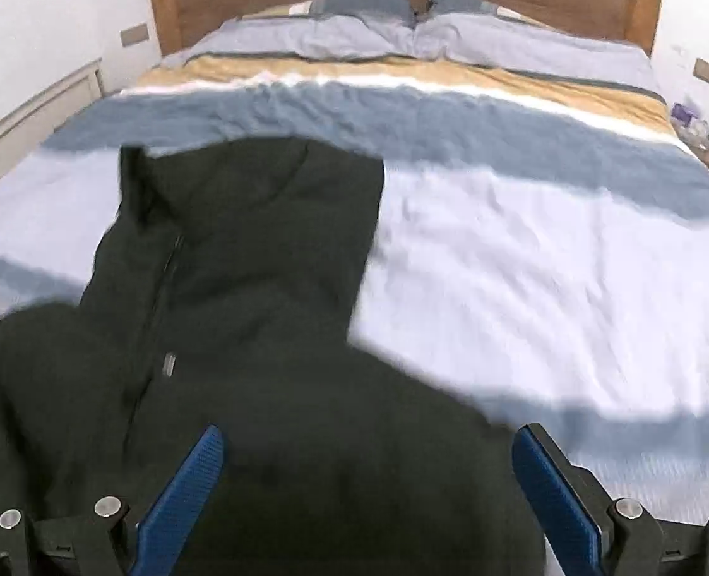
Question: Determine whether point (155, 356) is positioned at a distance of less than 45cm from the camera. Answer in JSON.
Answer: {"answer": true}

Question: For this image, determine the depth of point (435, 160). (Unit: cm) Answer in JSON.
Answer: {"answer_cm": 48.2}

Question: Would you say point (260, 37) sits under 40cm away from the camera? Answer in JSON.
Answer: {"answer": false}

